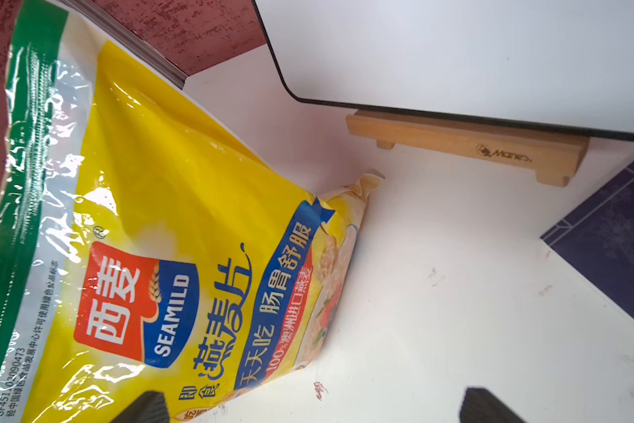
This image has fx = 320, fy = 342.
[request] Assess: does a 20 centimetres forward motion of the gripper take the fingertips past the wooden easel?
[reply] Yep
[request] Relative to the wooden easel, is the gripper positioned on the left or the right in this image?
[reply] Left
